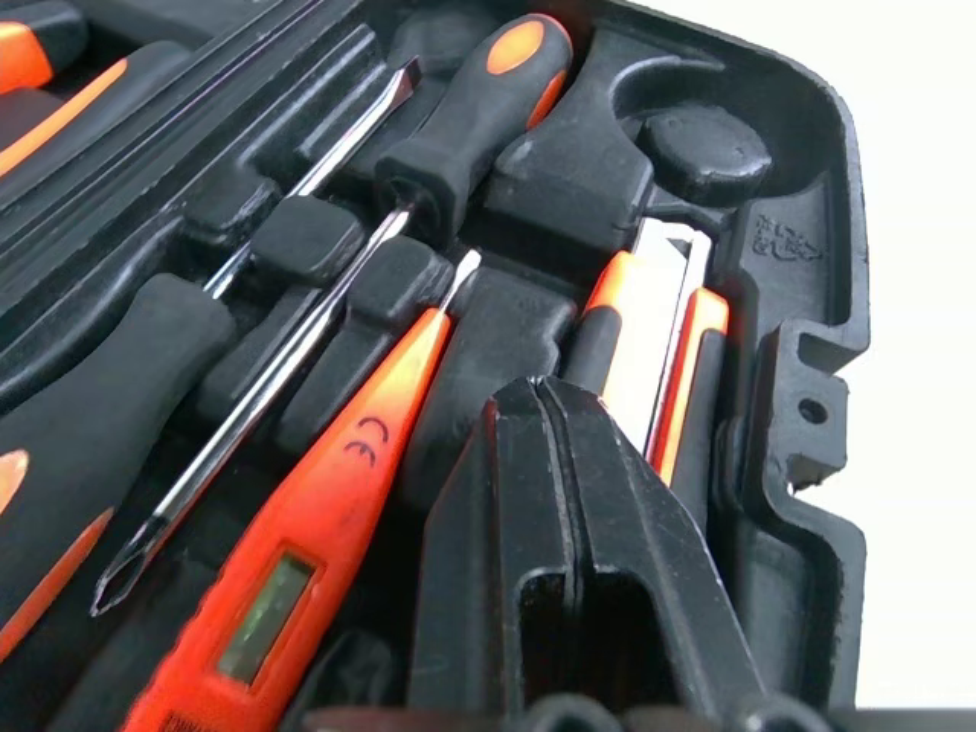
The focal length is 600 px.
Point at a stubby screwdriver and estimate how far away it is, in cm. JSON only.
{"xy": [475, 121], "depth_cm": 14.1}
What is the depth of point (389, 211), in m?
0.135
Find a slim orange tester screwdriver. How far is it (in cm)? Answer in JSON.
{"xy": [305, 565], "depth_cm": 8.8}
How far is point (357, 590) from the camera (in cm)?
9.4
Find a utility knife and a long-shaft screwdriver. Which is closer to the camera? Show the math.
Utility knife: at (659, 357), depth ≈ 11.8 cm
Long-shaft screwdriver: at (92, 458), depth ≈ 9.1 cm
Compare the depths: 9.1 < 11.8
Closer to the camera: long-shaft screwdriver
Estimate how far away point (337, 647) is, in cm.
8.6
